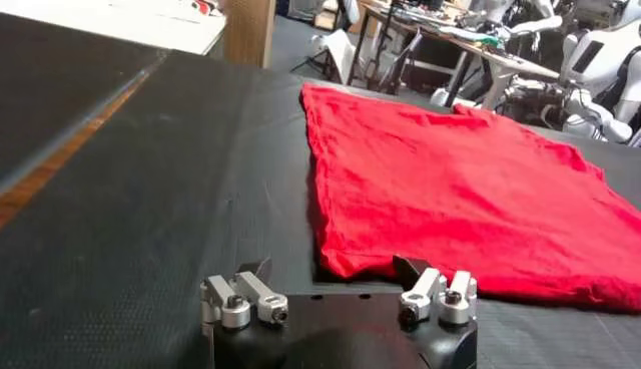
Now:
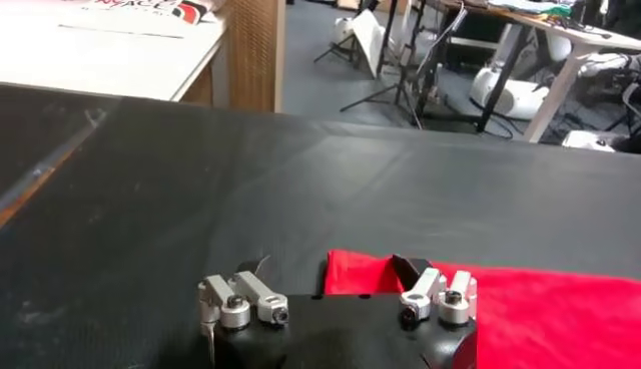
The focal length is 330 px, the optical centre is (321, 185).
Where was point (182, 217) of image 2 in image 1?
[224, 101]
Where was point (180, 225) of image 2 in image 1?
[224, 103]
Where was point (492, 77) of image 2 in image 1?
[445, 96]
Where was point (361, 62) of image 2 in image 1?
[333, 75]
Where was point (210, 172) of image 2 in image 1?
[235, 88]
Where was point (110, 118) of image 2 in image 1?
[170, 58]
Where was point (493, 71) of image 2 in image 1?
[446, 91]
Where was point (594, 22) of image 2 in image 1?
[528, 57]
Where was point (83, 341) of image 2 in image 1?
[191, 128]
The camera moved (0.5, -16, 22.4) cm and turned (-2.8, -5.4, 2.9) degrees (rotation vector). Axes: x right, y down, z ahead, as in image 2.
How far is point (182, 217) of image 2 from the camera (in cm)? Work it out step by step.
Match in image 1: (224, 101)
Lens distortion: small
Without the rotation = (224, 101) rotated by (2.8, 5.4, -2.9) degrees = (251, 90)
Shift in y = 90 - 217 = -127 px
Pixels from centre = 90 - 185 = -95 px
Depth = (focal length * move down - pixels from centre * move ahead) / shift = (330 * (-16) - (-95) * 22.4) / (-127) = (-5280 - (-2128)) / (-127) = -3152 / (-127) = 24.8 cm
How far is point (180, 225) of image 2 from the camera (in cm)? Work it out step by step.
Match in image 1: (224, 103)
Lens distortion: small
Without the rotation = (224, 103) rotated by (2.8, 5.4, -2.9) degrees = (252, 92)
Shift in y = 92 - 225 = -133 px
Pixels from centre = 92 - 185 = -93 px
Depth = (focal length * move down - pixels from centre * move ahead) / shift = (330 * (-16) - (-93) * 22.4) / (-133) = (-5280 - (-2083.2)) / (-133) = -3196.8 / (-133) = 24.0 cm
